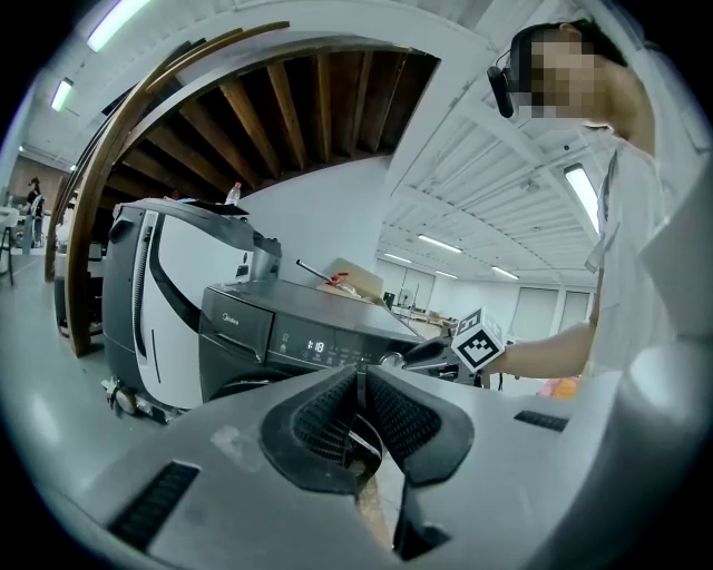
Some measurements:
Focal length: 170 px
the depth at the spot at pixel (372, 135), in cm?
133.6

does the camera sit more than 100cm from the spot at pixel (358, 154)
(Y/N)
Y

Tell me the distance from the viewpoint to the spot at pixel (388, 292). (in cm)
584.8

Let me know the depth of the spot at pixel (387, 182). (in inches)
77.0

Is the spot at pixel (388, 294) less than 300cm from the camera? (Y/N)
N

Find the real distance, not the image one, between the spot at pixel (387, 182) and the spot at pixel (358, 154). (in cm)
54.3

